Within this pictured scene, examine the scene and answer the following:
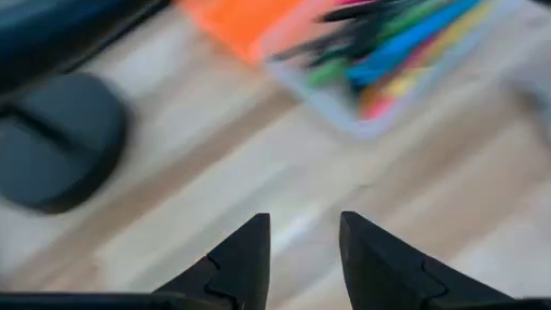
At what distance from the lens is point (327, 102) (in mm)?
309

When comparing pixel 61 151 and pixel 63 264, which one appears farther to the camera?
pixel 61 151

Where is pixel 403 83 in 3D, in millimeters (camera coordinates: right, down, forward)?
(103, -57, 283)

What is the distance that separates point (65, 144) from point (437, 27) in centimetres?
34.8

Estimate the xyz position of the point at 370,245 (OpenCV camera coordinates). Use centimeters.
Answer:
(2.2, 2.1, 7.9)

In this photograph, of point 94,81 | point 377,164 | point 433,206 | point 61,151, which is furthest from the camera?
point 94,81

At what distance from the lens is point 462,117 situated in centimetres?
27.5

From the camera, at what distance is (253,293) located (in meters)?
0.075

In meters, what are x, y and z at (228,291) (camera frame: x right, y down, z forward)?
(-0.008, 0.024, 0.060)

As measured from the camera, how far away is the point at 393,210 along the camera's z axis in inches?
10.00

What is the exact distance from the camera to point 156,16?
0.425m

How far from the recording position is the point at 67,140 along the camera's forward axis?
32.9 centimetres

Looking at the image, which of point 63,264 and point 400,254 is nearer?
point 400,254

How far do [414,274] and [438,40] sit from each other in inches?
11.05

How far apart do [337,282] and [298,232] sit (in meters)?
0.046

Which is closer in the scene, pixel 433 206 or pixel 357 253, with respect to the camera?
pixel 357 253

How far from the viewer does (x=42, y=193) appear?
1.008ft

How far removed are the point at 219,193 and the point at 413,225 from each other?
153mm

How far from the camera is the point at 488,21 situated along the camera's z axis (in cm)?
30.7

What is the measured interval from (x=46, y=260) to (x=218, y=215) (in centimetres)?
16.4

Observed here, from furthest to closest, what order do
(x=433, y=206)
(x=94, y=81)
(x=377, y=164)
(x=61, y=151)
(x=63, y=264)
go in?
1. (x=94, y=81)
2. (x=61, y=151)
3. (x=63, y=264)
4. (x=377, y=164)
5. (x=433, y=206)

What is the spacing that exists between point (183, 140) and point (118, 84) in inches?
4.76

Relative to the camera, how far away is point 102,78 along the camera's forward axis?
359 mm
